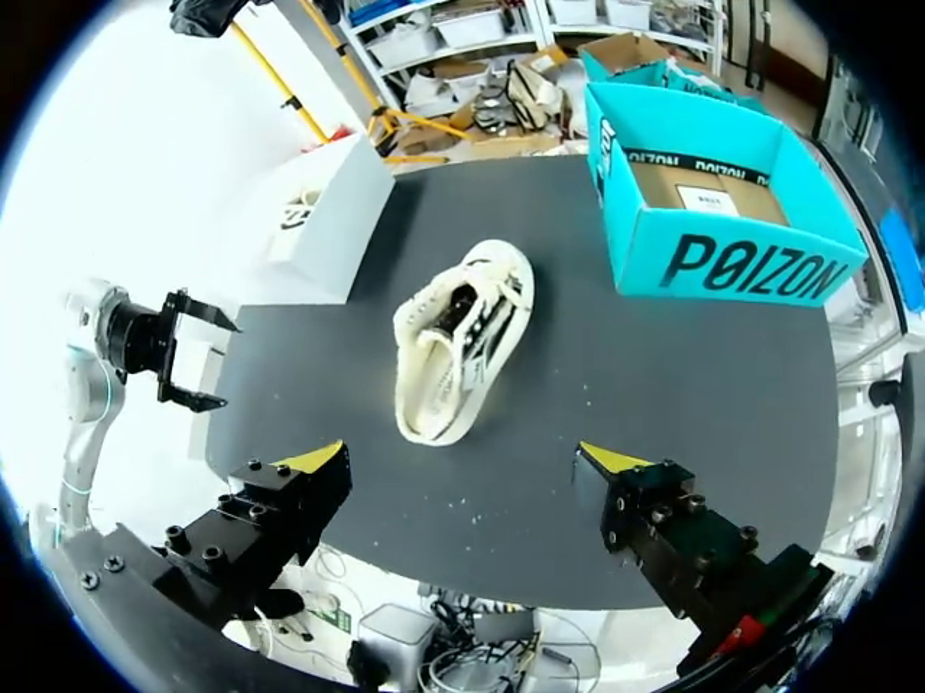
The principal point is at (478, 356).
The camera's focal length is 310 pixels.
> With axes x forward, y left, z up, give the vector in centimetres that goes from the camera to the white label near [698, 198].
(34.6, -38.1, 23.6)
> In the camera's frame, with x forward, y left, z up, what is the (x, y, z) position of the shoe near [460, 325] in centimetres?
(27.9, 0.4, 1.6)
